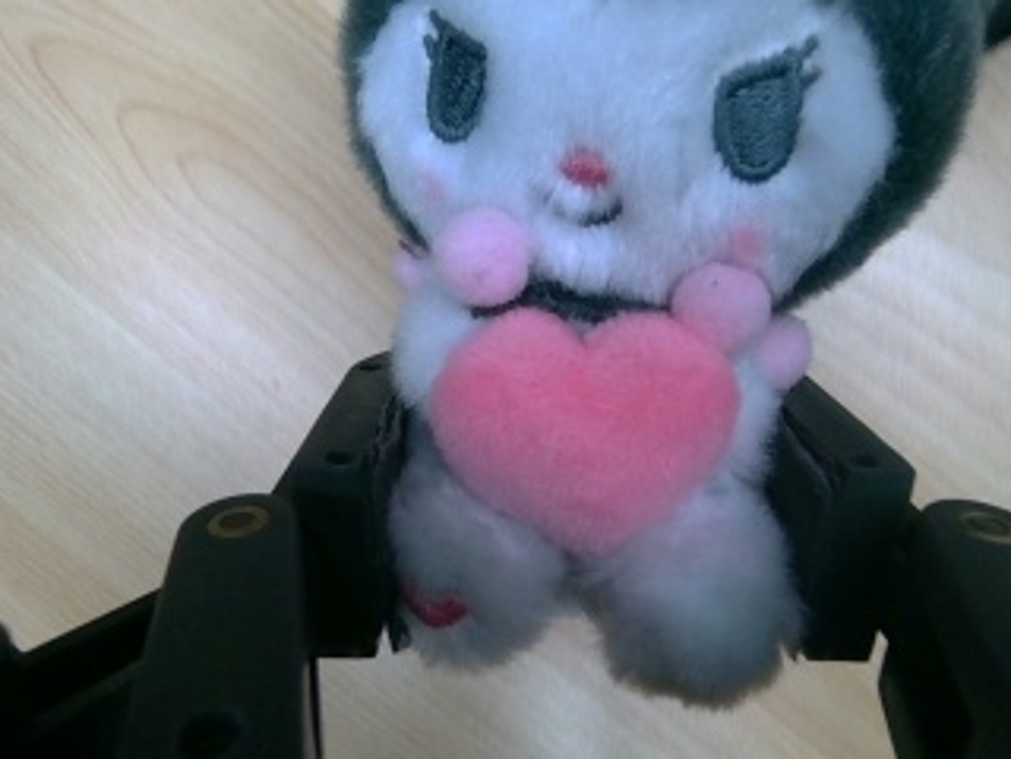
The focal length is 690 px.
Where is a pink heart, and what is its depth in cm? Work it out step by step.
Location: (582, 422)
Opposite edges: (466, 345), (701, 481)
Apparent size = √((701 − 466)² + (481 − 345)²) = 272 px
Actual size ≈ 2.5 cm
Distance = focal length × actual size ÷ apparent size = 690 × 2.5 ÷ 272 = 6.3 cm
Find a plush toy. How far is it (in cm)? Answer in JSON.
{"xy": [646, 162], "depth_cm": 5.8}
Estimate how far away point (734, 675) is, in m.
0.063
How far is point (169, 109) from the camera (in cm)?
18.4
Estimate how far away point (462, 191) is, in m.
0.064
